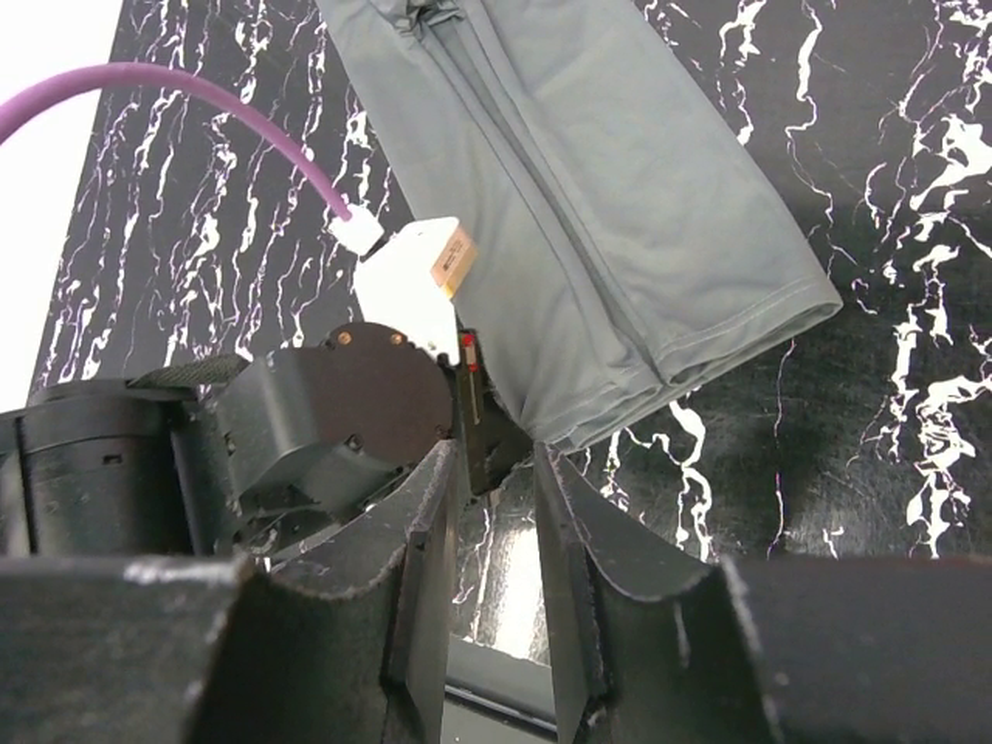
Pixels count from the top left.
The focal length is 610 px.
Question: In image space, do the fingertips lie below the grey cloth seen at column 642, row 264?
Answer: Yes.

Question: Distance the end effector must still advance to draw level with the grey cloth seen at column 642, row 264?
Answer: 0.242 meters ahead.

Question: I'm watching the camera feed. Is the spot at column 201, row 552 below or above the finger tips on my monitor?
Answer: In the photo, the spot at column 201, row 552 is below the finger tips.

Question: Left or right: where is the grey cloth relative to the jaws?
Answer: Right, judging by the image.

